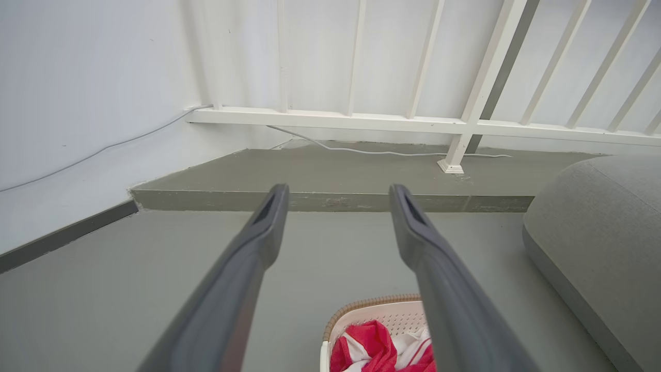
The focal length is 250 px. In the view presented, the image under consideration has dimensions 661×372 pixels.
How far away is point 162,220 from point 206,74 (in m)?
0.43

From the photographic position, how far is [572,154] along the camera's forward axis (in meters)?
1.11

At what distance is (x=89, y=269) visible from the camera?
0.57 metres

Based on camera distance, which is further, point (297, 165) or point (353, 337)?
point (297, 165)

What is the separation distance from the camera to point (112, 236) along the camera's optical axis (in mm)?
657

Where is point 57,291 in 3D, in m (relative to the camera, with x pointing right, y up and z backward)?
(-0.607, -0.258, -0.520)

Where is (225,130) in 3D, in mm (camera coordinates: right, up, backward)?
(-349, 153, -840)

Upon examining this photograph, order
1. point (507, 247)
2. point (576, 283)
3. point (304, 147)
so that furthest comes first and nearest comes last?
point (304, 147)
point (507, 247)
point (576, 283)

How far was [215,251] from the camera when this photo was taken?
0.65 m

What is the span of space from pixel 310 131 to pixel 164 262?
0.64 meters

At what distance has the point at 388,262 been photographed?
0.66 meters

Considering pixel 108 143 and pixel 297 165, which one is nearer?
pixel 108 143

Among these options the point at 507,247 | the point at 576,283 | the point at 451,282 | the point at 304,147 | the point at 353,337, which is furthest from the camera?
the point at 304,147

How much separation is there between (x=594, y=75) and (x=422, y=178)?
0.72 meters

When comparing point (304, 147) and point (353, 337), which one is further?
point (304, 147)

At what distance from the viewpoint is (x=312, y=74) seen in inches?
36.25

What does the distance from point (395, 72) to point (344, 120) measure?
0.34 m

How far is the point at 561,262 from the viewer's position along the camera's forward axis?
538 mm

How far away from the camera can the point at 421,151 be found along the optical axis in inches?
40.01

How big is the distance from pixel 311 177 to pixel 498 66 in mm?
638

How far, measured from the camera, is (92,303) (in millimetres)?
510

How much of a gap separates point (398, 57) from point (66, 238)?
44.74 inches

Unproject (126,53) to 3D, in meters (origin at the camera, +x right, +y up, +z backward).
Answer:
(-0.460, 0.279, -0.550)
